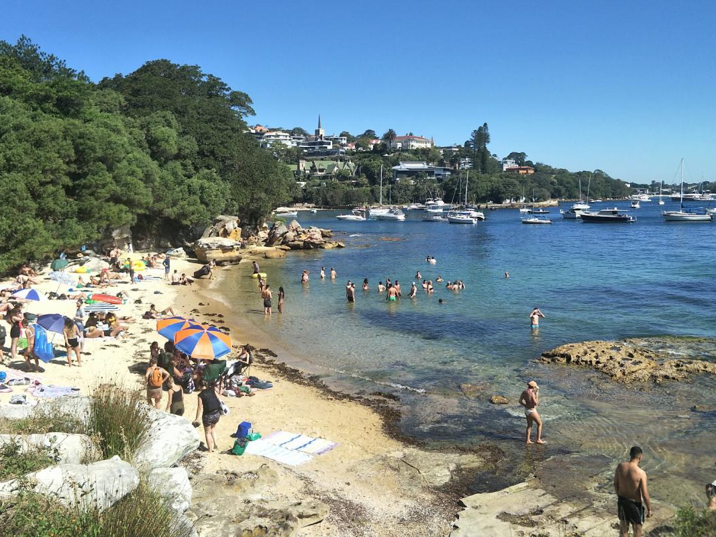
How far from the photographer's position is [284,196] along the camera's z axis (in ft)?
219

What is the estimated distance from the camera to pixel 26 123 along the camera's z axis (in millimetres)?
30734

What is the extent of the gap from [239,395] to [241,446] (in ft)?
13.6

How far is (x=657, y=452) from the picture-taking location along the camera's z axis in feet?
40.2

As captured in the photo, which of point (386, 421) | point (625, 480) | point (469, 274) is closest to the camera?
point (625, 480)

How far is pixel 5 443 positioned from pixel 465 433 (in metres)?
9.56

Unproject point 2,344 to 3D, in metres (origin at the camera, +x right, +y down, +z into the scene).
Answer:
(-9.61, 2.06, 15.49)

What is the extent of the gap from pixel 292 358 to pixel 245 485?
1089 centimetres

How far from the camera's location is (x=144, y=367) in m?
16.7

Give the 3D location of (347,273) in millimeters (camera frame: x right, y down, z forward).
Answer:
(-735, 370, 41730)

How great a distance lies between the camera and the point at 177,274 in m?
36.5

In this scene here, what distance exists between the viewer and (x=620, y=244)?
6734cm

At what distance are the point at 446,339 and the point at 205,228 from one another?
35.3 m

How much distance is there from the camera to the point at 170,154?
167 feet

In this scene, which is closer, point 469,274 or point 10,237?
point 10,237

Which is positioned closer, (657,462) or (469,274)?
(657,462)

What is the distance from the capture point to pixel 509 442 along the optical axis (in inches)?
507

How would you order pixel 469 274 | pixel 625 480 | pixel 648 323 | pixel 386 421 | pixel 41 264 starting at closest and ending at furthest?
pixel 625 480 < pixel 386 421 < pixel 648 323 < pixel 41 264 < pixel 469 274

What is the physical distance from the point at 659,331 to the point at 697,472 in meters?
13.6

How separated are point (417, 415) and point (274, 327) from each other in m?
11.5

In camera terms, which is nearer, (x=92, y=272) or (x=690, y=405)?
(x=690, y=405)

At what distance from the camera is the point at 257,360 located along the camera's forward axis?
1977 cm

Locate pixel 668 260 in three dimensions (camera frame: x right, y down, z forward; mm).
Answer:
(27137, -672, 49416)
